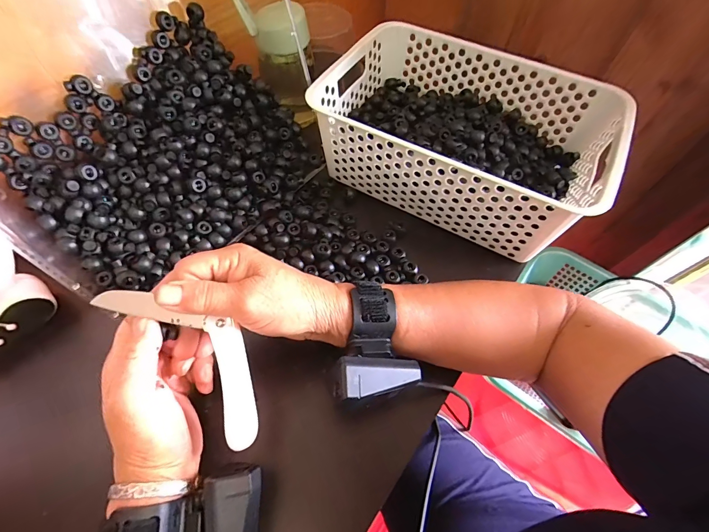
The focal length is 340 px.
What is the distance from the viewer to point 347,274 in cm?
37.2

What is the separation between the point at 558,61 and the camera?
486 millimetres

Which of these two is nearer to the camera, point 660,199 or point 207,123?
point 207,123

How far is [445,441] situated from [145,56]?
555 millimetres

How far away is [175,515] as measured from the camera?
0.721 ft

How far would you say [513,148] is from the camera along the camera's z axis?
0.411 metres

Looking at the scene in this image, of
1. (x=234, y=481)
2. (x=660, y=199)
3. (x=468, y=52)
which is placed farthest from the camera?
(x=660, y=199)

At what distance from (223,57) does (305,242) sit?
0.235 metres

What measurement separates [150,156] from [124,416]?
0.874 feet

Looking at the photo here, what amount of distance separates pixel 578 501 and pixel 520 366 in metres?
0.400

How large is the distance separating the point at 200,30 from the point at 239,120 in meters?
0.105

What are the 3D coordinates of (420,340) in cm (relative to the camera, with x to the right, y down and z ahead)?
(5.3, 6.0, 27.9)

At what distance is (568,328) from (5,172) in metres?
0.515

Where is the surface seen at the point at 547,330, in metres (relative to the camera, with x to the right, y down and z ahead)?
(0.159, 0.053, 0.283)

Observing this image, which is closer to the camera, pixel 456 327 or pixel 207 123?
pixel 456 327

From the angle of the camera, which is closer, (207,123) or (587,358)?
(587,358)

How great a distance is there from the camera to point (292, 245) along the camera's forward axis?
380mm

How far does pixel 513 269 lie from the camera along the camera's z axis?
1.333 feet

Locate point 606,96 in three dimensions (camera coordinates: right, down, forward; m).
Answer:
(0.285, -0.191, 0.390)

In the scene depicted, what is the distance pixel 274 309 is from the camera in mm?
238

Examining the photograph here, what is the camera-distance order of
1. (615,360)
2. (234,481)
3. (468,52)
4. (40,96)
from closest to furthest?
1. (234,481)
2. (615,360)
3. (40,96)
4. (468,52)

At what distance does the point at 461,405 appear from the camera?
600mm

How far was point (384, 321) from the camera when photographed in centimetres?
26.6
